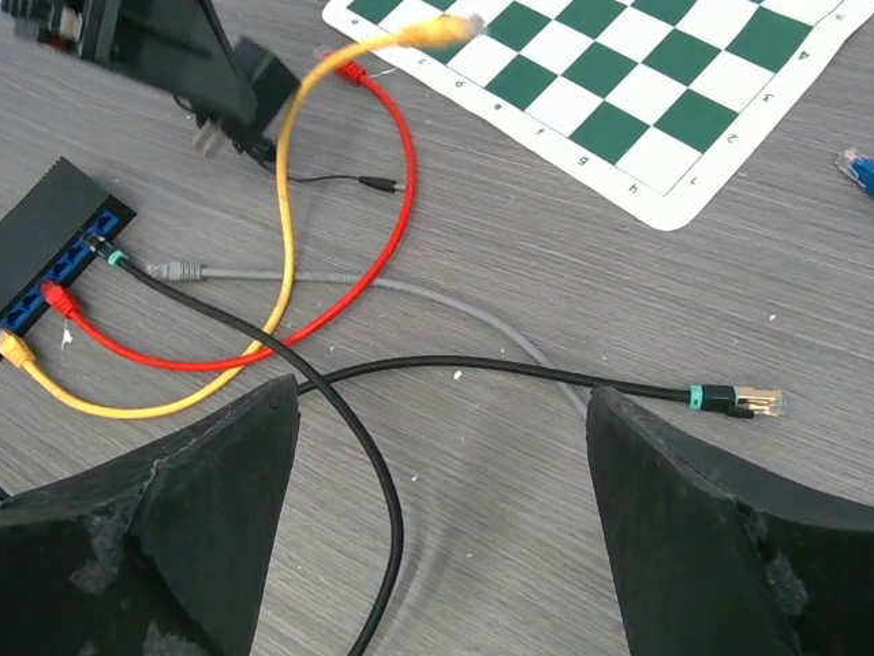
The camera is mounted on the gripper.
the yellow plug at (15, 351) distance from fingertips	37.0 centimetres
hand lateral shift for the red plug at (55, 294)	Left 26.4 centimetres
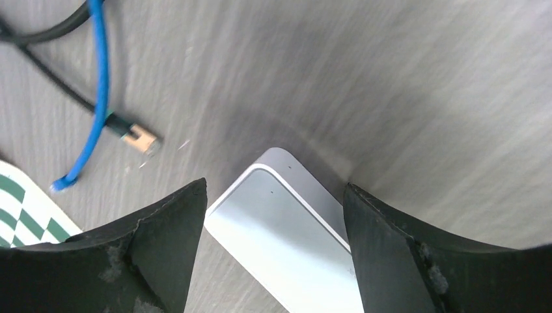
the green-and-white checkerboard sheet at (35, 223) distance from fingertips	33.2 centimetres
